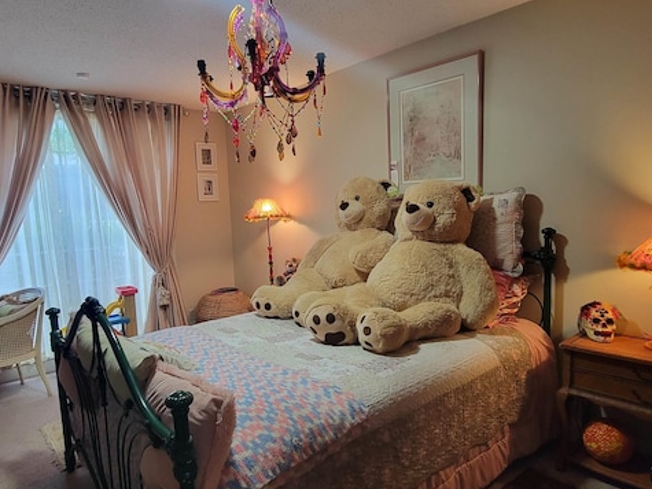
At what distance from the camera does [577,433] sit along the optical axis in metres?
2.32

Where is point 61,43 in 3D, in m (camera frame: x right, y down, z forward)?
(-1.59, -1.21, 2.58)

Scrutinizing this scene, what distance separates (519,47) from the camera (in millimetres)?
2567

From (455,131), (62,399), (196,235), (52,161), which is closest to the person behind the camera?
(62,399)

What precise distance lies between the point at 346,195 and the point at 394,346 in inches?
50.5

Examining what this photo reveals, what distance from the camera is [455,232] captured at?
2450 millimetres

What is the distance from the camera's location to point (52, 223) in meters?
3.67

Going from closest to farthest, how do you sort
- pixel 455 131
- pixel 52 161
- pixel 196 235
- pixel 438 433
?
pixel 438 433 < pixel 455 131 < pixel 52 161 < pixel 196 235

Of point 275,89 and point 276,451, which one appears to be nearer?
point 276,451

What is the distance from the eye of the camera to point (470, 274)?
2.33 meters

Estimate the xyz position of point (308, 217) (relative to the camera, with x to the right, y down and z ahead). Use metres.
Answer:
(-0.17, -0.24, 3.97)

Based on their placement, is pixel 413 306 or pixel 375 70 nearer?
pixel 413 306

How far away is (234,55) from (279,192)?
2473 mm

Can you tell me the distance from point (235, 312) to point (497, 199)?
2625 millimetres

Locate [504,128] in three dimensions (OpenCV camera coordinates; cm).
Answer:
(103, -67, 267)

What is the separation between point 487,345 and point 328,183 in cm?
204

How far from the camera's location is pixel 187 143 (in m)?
4.44

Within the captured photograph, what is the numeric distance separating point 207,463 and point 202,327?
1486 mm

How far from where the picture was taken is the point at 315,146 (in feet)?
12.6

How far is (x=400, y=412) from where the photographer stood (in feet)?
5.34

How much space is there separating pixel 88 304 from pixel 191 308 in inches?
118

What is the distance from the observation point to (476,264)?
92.4 inches

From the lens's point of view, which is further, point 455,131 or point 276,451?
point 455,131
